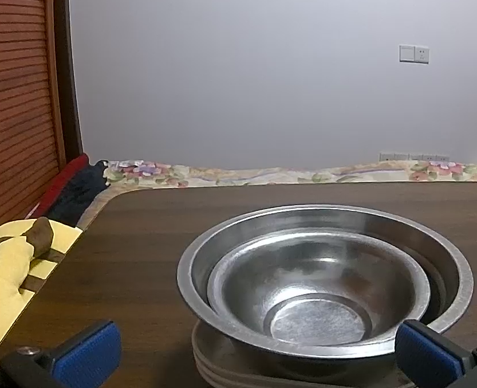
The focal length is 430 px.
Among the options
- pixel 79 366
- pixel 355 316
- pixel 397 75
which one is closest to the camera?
pixel 79 366

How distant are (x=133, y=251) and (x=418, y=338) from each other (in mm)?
368

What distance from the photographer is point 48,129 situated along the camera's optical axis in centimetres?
123.1

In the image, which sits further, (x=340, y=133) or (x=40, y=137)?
(x=340, y=133)

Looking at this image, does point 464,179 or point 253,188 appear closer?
point 253,188

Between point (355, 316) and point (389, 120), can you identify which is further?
point (389, 120)

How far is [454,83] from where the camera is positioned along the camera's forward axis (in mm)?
2099

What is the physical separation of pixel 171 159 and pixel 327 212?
2.116 m

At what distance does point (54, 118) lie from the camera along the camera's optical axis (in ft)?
4.156

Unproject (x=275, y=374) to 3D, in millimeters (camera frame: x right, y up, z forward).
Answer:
(20, -99, 220)

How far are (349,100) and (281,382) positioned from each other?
2.152 metres

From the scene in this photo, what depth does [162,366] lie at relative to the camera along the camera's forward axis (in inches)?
10.73

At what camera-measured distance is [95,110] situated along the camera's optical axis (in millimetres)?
2313

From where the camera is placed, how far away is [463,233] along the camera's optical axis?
442mm

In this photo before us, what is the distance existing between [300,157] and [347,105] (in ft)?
1.266

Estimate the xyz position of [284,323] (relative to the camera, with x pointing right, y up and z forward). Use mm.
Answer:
(29, -82, 260)

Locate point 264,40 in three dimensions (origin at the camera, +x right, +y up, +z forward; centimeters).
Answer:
(12.7, 80.5, 212.3)

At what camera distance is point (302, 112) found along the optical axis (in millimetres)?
2238

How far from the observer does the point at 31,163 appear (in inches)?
44.89

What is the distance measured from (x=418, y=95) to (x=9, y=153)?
1997mm

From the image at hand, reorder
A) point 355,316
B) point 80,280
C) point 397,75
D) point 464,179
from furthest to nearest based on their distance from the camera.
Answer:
point 397,75
point 464,179
point 80,280
point 355,316

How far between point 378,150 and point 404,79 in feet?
1.410

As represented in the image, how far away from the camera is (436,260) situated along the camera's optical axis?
0.841ft
